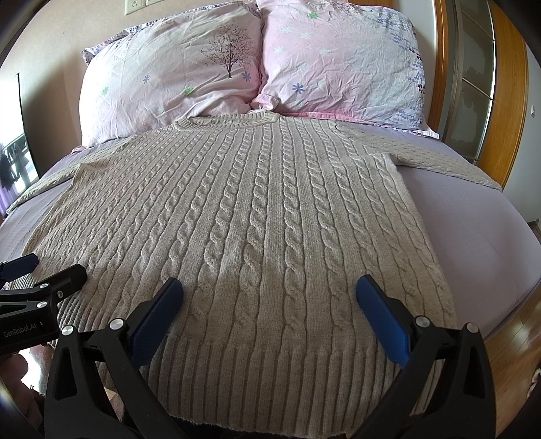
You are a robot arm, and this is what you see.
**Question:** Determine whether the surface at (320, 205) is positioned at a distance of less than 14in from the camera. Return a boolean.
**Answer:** true

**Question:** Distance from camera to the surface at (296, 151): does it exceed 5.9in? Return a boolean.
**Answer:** true

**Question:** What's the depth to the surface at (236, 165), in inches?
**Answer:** 9.2in

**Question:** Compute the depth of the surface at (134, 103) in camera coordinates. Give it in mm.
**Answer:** 357mm

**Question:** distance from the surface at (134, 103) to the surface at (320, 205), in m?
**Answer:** 0.485m

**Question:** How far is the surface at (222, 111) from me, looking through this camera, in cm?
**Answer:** 40.8cm

